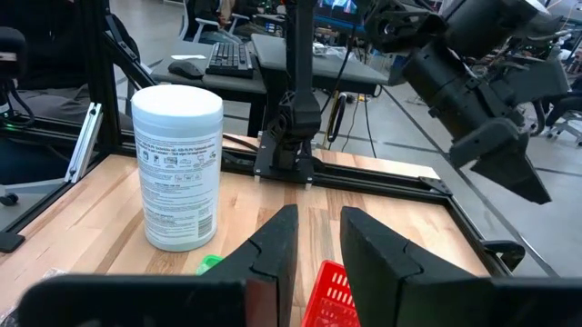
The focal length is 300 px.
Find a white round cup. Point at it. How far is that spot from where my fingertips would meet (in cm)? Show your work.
Where the fingertips would meet: pixel (319, 214), depth ≈ 10.9 cm
White round cup: pixel (177, 167), depth ≈ 35.5 cm
Forward = object depth − fingertip depth = 35.5 − 10.9 = 24.6 cm
Right of the fingertips ≈ -14.7 cm
Down from the fingertips ≈ -1.5 cm
Distance = √(forward² + right² + down²) = √(24.6² + (-14.7)² + (-1.5)²) = 28.7 cm
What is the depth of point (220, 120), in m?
0.365
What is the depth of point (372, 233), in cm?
8.0
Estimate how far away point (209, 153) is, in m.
0.368
